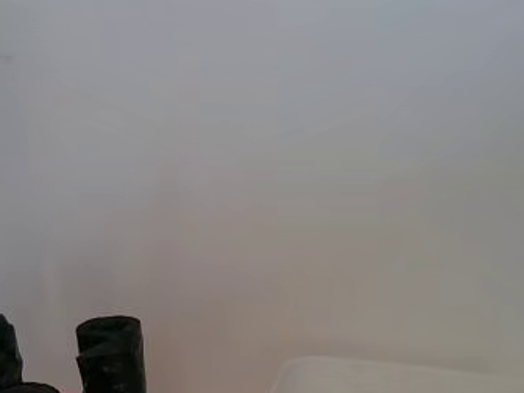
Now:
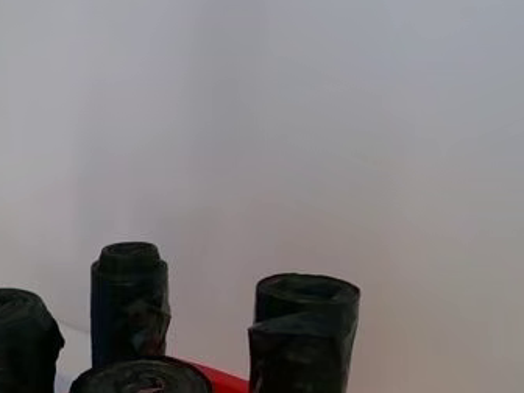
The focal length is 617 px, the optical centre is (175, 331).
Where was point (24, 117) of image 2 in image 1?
out of view
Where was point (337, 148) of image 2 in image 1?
[116, 224]
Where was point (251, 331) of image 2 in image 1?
[78, 358]
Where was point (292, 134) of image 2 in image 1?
[84, 218]
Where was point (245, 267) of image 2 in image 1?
[69, 315]
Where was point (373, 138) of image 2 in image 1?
[138, 215]
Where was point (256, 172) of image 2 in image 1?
[63, 246]
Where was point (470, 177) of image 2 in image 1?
[203, 233]
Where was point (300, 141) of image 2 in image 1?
[90, 221]
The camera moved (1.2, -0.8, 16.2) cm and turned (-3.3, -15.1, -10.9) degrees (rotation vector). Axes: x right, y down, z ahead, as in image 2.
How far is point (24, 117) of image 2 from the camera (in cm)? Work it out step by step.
Match in image 1: out of view, so can't triangulate
Estimated depth ≈ 54.5 cm
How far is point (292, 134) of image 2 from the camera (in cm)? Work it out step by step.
Match in image 1: (84, 218)
Lens distortion: small
Corrected for the turn = (84, 218) rotated by (3.3, 15.1, 10.9) degrees = (273, 181)
Shift in y = 181 - 134 = 47 px
Pixels from centre = 181 - 331 = -150 px
Depth = (focal length × move down - pixels from centre × move ahead) / shift = (617 × (-0.8) - (-150) × 16.2) / 47 = (-493.6 - (-2430)) / 47 = 1936.4 / 47 = 41.2 cm
